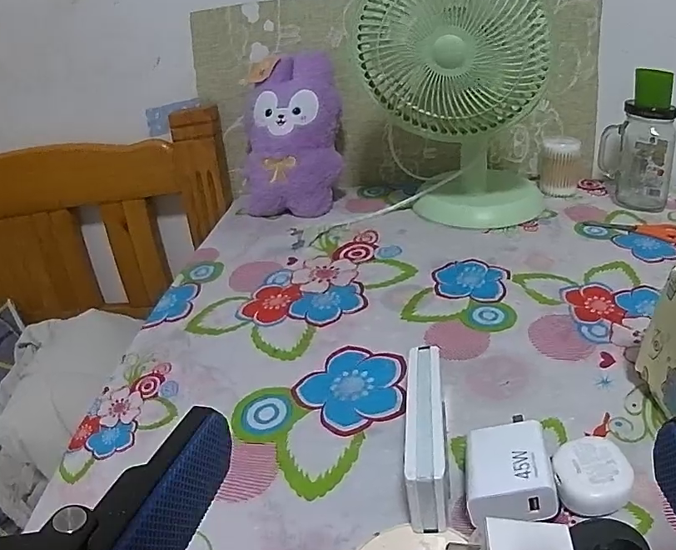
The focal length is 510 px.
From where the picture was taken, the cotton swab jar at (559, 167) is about 636 millimetres away.
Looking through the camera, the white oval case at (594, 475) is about 241 millimetres away.
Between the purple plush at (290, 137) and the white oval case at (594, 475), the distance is 525 millimetres.
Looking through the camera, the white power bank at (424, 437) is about 254 millimetres away.
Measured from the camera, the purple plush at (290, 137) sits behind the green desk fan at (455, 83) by 159 millimetres.
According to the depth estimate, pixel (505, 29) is 436 millimetres from the camera.
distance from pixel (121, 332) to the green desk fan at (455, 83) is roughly 478 millimetres
